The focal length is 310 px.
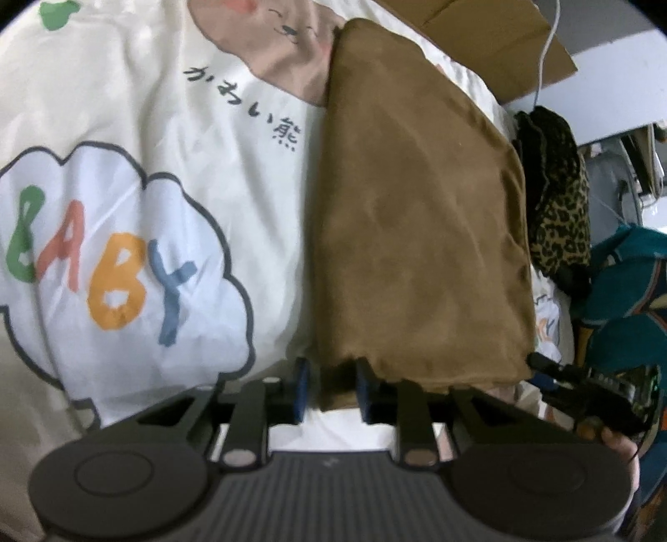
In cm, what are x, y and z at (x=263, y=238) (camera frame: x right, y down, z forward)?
(-3.8, -3.1, 16.9)

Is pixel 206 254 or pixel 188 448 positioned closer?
pixel 188 448

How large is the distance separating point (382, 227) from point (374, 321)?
6.4cm

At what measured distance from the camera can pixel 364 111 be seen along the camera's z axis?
210 mm

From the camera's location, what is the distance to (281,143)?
185mm

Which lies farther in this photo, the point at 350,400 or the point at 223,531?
the point at 350,400

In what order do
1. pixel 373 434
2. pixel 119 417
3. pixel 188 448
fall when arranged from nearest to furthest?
pixel 188 448 → pixel 119 417 → pixel 373 434

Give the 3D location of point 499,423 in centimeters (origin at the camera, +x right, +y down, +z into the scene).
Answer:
(4.8, 3.7, 7.4)

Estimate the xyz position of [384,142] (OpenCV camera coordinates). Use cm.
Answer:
(4.1, -11.7, 21.5)

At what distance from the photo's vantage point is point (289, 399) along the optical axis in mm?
98

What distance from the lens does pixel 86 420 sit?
0.09m

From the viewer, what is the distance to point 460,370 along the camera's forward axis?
0.22m

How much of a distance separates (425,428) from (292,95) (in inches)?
8.90

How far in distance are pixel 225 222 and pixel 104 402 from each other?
0.11 m

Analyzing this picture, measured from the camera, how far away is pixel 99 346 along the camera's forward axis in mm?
103

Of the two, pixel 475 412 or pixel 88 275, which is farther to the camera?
pixel 88 275

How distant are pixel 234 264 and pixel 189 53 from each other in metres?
0.16

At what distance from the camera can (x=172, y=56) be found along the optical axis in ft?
0.47

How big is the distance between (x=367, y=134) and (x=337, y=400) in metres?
0.18

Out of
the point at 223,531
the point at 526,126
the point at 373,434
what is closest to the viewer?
the point at 223,531

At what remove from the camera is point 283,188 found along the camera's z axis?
0.18 metres

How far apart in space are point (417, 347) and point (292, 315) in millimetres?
89

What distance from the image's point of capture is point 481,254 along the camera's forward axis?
10.42 inches
